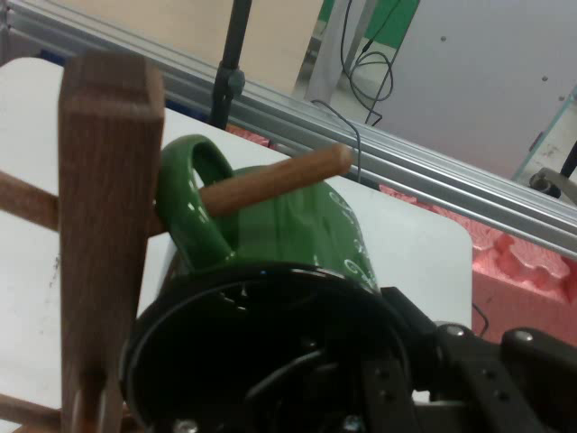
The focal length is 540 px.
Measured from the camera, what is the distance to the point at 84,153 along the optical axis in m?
0.118

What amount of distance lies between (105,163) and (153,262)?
1.262 feet

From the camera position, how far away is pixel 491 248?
1.002m

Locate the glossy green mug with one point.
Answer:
(297, 226)

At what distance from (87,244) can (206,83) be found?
0.711 metres

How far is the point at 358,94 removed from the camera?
0.942 meters

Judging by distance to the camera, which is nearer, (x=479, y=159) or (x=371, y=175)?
(x=371, y=175)

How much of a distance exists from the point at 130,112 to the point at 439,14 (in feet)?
2.827

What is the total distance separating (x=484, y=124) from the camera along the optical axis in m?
0.960

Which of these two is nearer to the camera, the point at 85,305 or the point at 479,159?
the point at 85,305

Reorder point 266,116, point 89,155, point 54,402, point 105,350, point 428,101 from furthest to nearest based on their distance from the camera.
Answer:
point 428,101
point 266,116
point 54,402
point 105,350
point 89,155

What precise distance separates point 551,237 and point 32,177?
72.4 cm

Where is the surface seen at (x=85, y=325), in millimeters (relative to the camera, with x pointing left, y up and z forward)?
(60, -32, 162)

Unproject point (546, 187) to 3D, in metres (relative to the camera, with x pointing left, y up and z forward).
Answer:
(-0.819, 0.091, 1.751)

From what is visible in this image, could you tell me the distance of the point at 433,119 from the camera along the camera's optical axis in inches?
38.30

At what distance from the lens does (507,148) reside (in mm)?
979

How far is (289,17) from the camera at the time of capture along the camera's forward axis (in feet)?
2.685

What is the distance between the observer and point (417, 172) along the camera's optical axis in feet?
2.720
